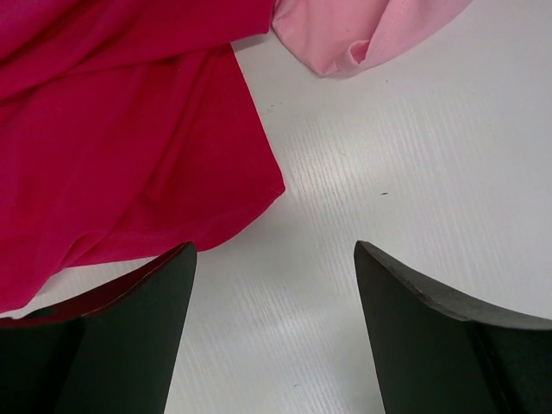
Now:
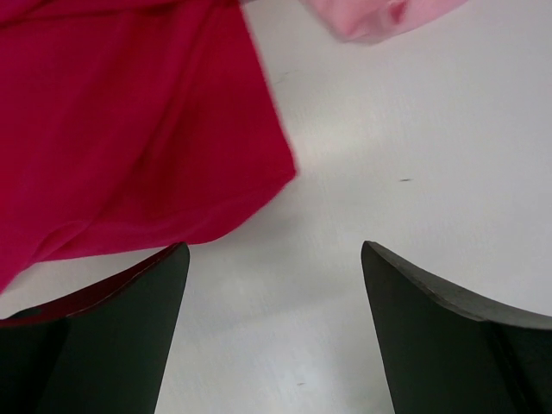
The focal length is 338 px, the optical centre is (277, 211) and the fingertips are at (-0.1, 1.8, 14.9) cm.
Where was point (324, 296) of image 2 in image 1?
[316, 300]
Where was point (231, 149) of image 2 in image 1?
[228, 169]
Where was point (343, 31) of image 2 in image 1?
[319, 69]
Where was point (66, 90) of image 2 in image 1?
[93, 127]
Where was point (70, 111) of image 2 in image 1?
[95, 143]
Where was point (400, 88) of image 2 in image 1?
[373, 113]
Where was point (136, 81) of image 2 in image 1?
[148, 117]
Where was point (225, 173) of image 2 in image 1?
[223, 189]
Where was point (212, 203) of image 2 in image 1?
[212, 214]
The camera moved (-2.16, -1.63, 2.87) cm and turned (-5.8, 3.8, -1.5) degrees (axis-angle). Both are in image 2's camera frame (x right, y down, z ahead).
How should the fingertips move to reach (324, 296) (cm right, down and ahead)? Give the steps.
Match in image 1: (316, 300)
Lens distortion: small
With the camera's turn undone = (316, 300) rotated by (5.8, -3.8, 1.5) degrees = (291, 265)
Shift in x = 291 − 324 = -33 px
Pixels from centre = 291 − 277 = 14 px
Depth = (focal length × move right − pixels from centre × move ahead) / shift = (338 × (-2.16) − 14 × 2.87) / (-33) = (-730.08 − 40.18) / (-33) = -770.26 / (-33) = 23.3 cm
Right of the camera = (x − centre x) × depth / focal length = (324 − 277) × 23.3 / 338 = 3.2 cm
Down from the camera = (y − centre y) × depth / focal length = (296 − 211) × 23.3 / 338 = 5.9 cm
Offset = (right, down, depth) − fingertips = (3.2, 5.9, 23.3) − (-0.1, 1.8, 14.9) = (3.3, 4.1, 8.4) cm
If I closed now, would that point be between the fingertips? no
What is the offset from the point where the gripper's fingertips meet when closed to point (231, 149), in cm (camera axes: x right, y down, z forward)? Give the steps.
Match in image 1: (228, 169)
Lens distortion: small
With the camera's turn undone = (228, 169) rotated by (5.8, -3.8, 1.5) degrees = (205, 131)
Shift in x = 205 − 231 = -26 px
Pixels from centre = 205 − 277 = -72 px
Depth = (focal length × move right − pixels from centre × move ahead) / shift = (338 × (-2.16) − (-72) × 2.87) / (-26) = (-730.08 − (-206.64)) / (-26) = -523.44 / (-26) = 20.1 cm
Right of the camera = (x − centre x) × depth / focal length = (231 − 277) × 20.1 / 338 = -2.7 cm
Down from the camera = (y − centre y) × depth / focal length = (149 − 211) × 20.1 / 338 = -3.7 cm
Offset = (right, down, depth) − fingertips = (-2.7, -3.7, 20.1) − (-0.1, 1.8, 14.9) = (-2.6, -5.5, 5.2) cm
If I closed now, would that point be between the fingertips? no
